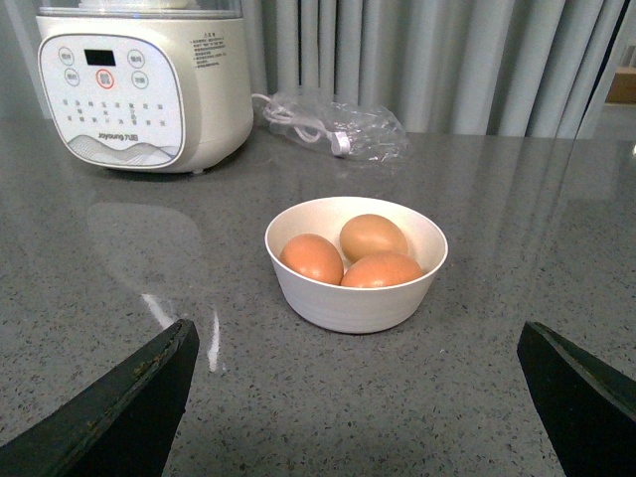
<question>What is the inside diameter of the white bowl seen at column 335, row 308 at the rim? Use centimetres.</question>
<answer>11.1</answer>
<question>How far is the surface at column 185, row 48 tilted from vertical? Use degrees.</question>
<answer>12</answer>
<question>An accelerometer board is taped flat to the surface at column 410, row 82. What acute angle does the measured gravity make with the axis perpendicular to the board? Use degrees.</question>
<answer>87</answer>
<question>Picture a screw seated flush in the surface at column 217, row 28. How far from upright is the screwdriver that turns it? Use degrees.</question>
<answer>87</answer>
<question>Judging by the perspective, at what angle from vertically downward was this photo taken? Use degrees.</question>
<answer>60</answer>
